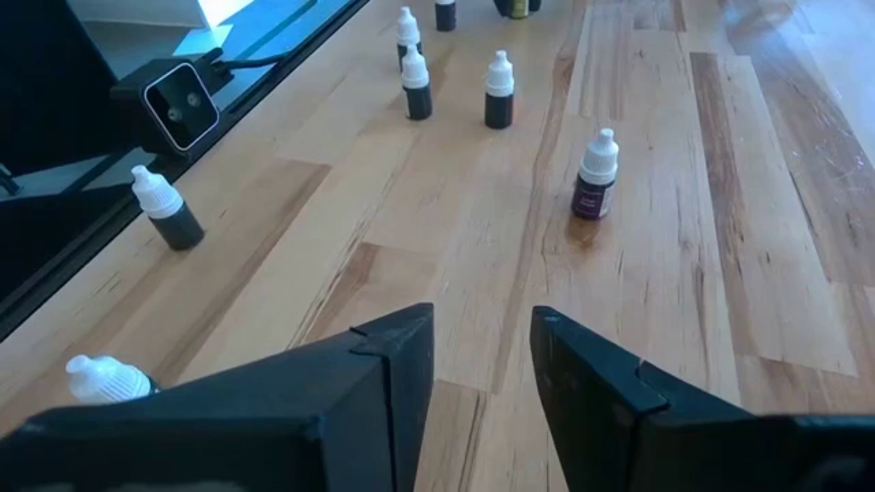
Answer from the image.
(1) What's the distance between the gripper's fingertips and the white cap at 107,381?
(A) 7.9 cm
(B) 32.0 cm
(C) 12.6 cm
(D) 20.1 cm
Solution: C
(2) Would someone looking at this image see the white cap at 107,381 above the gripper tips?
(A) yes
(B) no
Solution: B
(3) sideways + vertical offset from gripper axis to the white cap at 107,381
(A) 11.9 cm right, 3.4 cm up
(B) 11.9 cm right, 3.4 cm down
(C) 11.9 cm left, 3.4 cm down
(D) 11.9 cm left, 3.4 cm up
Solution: C
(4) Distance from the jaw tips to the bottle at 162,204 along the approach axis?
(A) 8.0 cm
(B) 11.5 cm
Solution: B
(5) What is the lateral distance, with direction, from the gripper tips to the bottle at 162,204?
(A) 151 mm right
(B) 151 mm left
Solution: B
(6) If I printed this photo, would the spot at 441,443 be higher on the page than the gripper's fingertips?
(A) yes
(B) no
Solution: B
